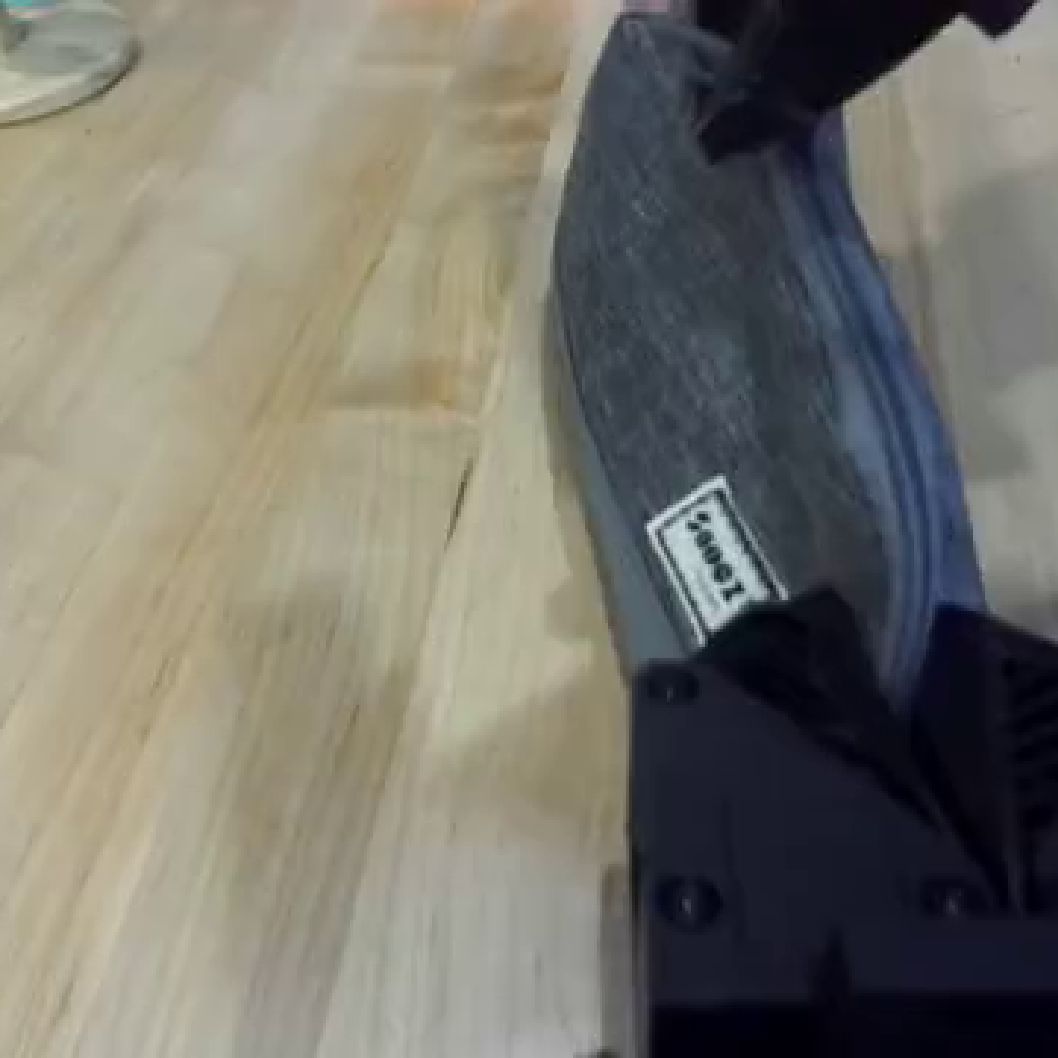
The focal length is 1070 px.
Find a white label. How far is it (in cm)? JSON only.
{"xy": [712, 553], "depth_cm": 23.0}
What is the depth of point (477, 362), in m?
0.326
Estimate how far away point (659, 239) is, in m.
0.246
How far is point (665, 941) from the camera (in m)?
0.102
